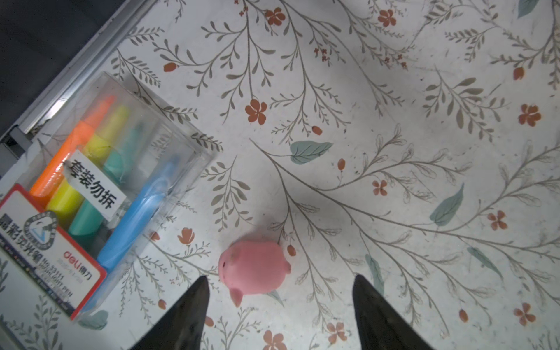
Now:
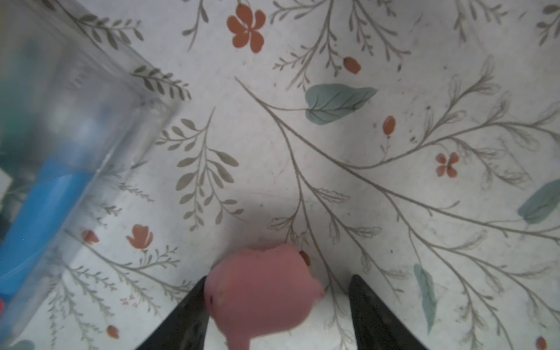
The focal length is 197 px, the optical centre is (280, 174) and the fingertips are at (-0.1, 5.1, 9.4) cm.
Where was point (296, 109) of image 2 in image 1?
[285, 155]
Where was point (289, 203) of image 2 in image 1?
[281, 213]
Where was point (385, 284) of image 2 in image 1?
[347, 269]
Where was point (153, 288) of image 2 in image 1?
[192, 271]
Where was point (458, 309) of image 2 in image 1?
[399, 287]
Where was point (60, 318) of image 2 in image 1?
[128, 294]
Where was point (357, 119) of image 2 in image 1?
[321, 161]
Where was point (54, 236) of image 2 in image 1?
[139, 232]
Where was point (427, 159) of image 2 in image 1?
[366, 184]
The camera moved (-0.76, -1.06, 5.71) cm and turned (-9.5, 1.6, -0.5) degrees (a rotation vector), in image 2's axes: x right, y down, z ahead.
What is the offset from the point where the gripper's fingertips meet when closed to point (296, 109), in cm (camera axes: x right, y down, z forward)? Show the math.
Match in image 1: (285, 155)
Lens distortion: small
With the camera's turn undone = (285, 155) rotated by (9.5, -1.6, 0.5) degrees = (280, 121)
Disparity in x = 280 − 296 = -16 px
Pixels from centre = 280 − 280 = 0 px
Depth = (focal length × move right − pixels from centre × move ahead) / disparity = (197 × (-0.76) − 0 × 5.71) / (-16) = (-149.72 − 0) / (-16) = -149.72 / (-16) = 9.4 cm
Right of the camera ≈ 0.8 cm
Down from the camera ≈ -2.9 cm
Offset = (right, down, depth) − fingertips = (0.8, -2.9, 9.4) − (-0.1, 5.1, 9.4) = (0.9, -8.0, 0.0) cm
If I closed now, would that point be between the fingertips? no
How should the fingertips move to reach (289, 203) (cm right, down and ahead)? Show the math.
Match in image 1: (281, 213)
Lens distortion: small, but non-square pixels can throw off triangulation
Depth by eye ≈ 9.4 cm
Right of the camera = (x − centre x) × depth / focal length = (289 − 280) × 9.4 / 197 = 0.4 cm
Down from the camera = (y − centre y) × depth / focal length = (203 − 174) × 9.4 / 197 = 1.4 cm
Offset = (right, down, depth) − fingertips = (0.4, 1.4, 9.4) − (-0.1, 5.1, 9.4) = (0.5, -3.7, 0.0) cm
If I closed now, would that point be between the fingertips? no
